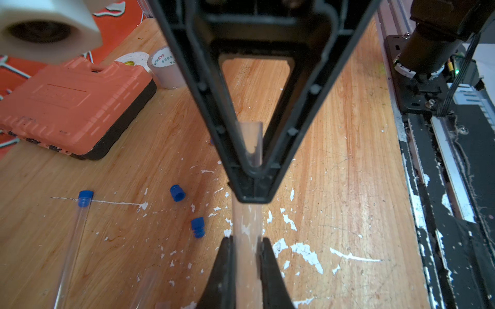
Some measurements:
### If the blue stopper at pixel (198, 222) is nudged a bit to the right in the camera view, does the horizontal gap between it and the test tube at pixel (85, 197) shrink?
no

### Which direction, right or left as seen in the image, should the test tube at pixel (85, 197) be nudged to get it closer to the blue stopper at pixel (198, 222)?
right

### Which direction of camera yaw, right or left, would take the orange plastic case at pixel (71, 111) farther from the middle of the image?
right

